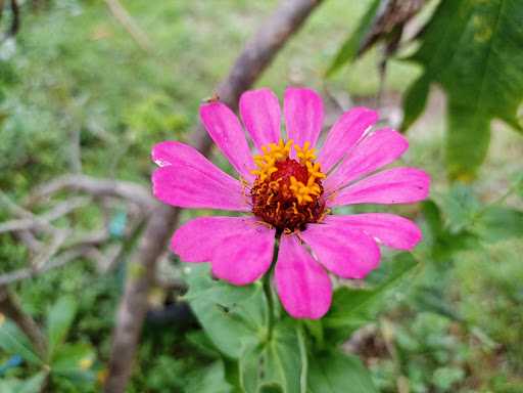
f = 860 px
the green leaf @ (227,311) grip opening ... 0.024 m
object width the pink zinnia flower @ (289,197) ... 0.059 m
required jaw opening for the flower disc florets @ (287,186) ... 0.016 m
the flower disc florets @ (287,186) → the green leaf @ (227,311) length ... 0.036 m
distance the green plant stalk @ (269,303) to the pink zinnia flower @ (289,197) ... 0.026 m
